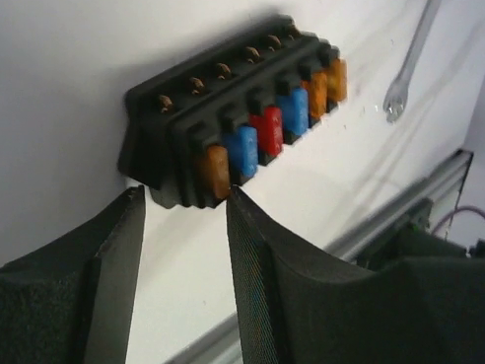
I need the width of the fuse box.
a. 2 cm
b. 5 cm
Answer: b
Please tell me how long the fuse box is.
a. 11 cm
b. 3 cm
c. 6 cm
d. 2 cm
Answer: a
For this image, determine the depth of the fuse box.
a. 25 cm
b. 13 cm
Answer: b
